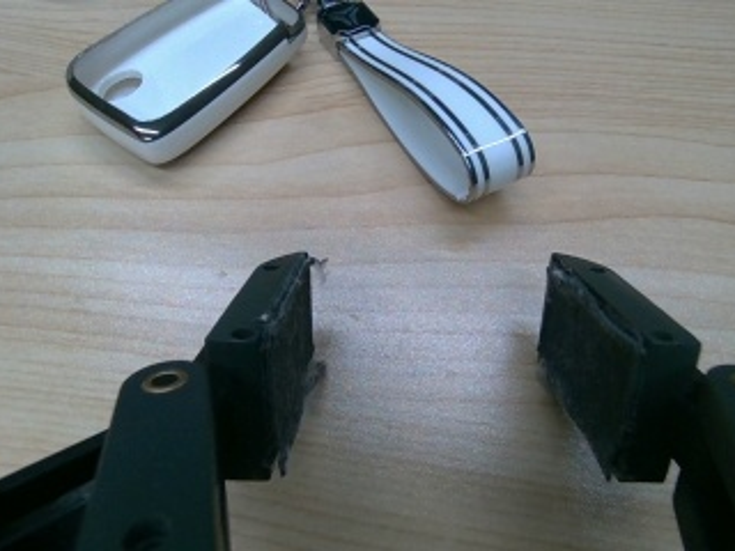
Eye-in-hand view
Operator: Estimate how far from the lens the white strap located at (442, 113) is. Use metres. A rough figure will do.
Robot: About 0.12 m.
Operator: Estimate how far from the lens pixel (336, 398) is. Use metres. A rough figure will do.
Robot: About 0.10 m.
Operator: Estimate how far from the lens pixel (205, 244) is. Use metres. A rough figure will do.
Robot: About 0.12 m.
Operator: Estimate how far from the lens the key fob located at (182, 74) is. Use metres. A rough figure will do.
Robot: About 0.13 m.
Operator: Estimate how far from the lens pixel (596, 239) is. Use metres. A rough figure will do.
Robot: About 0.12 m.
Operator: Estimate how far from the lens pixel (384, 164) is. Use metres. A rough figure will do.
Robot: About 0.14 m.
